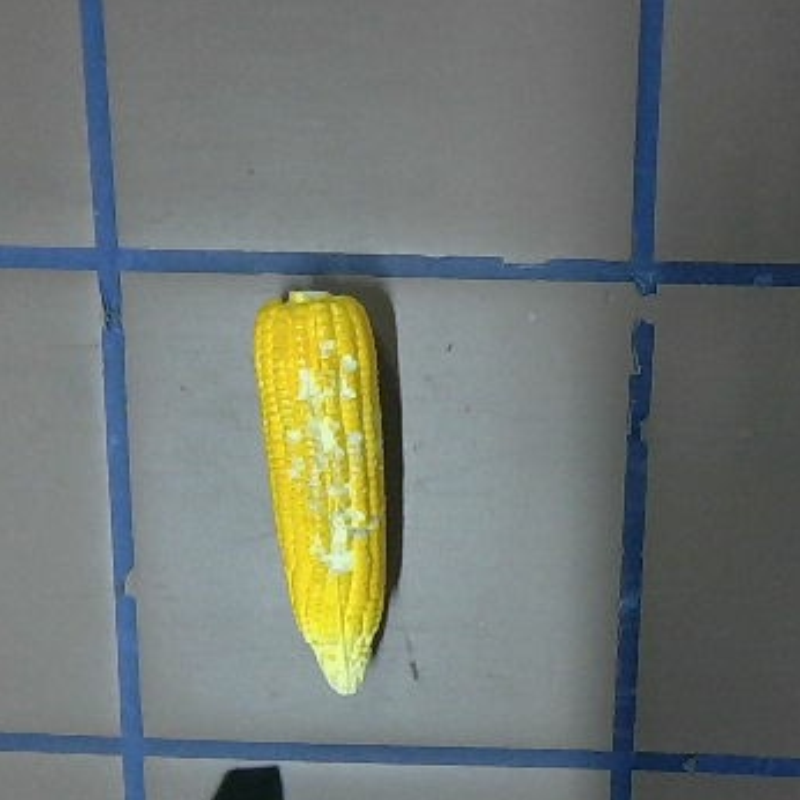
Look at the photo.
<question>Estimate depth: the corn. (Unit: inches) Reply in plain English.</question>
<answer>Maybe 17.2 inches.</answer>
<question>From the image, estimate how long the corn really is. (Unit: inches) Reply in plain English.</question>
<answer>Roughly 7.2 inches.</answer>
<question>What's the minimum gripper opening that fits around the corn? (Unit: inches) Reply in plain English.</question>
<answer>Best guess: 1.8 inches.</answer>
